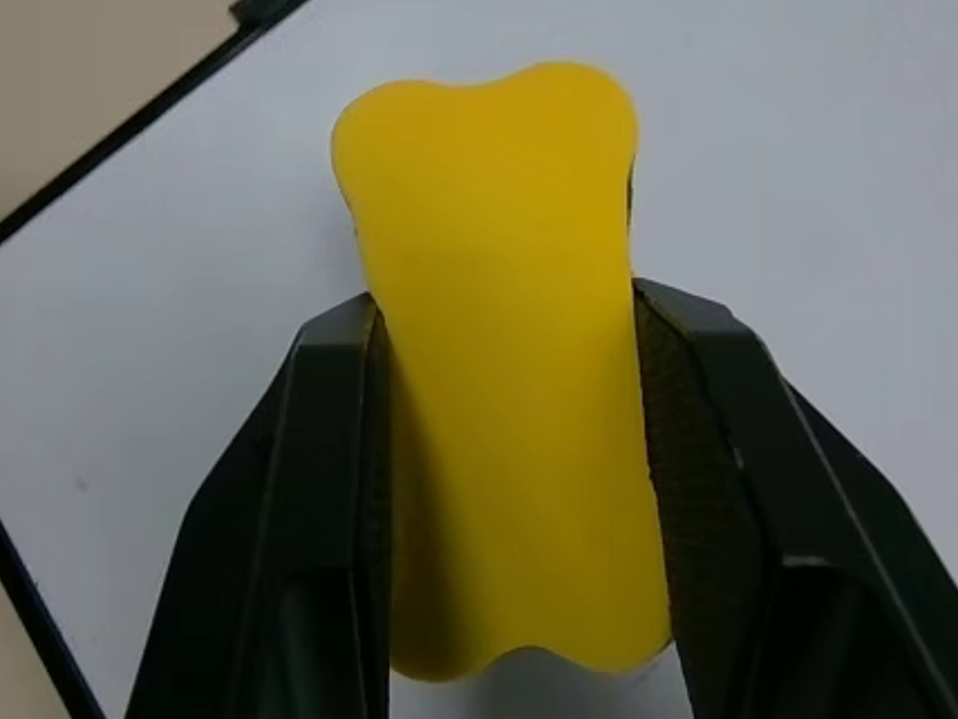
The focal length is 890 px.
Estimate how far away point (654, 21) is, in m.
0.162
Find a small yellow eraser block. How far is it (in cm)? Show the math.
Position in the image: (486, 191)
Edge pixels: (479, 86), (518, 647)
Apparent size = sqrt((518 - 479)^2 + (647 - 86)^2) = 562 px
True size ≈ 6.1 cm
Distance = focal length * true size / apparent size = 890 * 6.1 / 562 = 9.7 cm
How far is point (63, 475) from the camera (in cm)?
14.8
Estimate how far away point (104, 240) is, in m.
0.167
